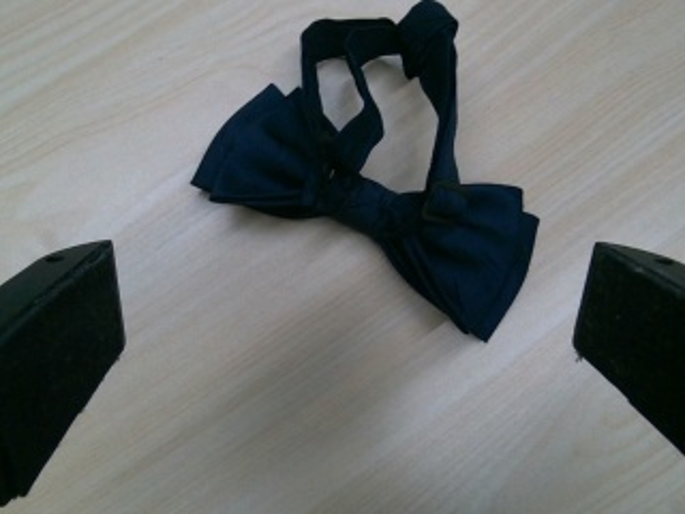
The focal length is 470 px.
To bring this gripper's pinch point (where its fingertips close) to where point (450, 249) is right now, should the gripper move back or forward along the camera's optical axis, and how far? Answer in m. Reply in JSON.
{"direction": "forward", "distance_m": 0.044}

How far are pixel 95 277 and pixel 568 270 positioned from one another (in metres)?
0.153

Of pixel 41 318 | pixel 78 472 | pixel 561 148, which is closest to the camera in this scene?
pixel 41 318

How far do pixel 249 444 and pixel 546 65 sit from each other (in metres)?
0.178

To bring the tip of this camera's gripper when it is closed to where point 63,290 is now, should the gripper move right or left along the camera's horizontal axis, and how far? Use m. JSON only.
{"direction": "left", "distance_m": 0.048}

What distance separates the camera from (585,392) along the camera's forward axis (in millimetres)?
162

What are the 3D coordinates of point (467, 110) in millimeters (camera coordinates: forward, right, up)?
(179, 47, 56)

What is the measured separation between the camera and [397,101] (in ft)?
0.583

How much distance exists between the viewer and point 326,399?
15.7cm

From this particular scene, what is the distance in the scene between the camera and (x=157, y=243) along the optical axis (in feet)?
0.536

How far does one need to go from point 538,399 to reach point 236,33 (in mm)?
175

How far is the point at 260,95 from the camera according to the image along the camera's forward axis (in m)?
0.170

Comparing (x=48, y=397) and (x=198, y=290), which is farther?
(x=198, y=290)

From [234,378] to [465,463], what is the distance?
0.082 m

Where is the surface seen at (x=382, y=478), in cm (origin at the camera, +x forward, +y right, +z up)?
(15.4, 1.3, -7.3)

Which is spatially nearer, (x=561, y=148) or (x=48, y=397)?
(x=48, y=397)

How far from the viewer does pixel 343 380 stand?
15.8 centimetres

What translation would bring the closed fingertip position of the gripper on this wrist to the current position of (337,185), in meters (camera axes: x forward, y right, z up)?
(0.042, -0.006, 0.026)

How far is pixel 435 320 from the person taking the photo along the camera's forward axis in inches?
6.45

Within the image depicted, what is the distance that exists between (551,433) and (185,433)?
0.123 m

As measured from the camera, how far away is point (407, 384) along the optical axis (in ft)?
0.523

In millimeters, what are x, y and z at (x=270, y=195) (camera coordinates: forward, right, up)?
(155, -24, 20)

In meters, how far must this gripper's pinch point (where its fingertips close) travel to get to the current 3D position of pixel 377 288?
0.054

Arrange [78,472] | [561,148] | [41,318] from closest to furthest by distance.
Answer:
1. [41,318]
2. [78,472]
3. [561,148]

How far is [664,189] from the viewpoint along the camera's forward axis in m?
0.177
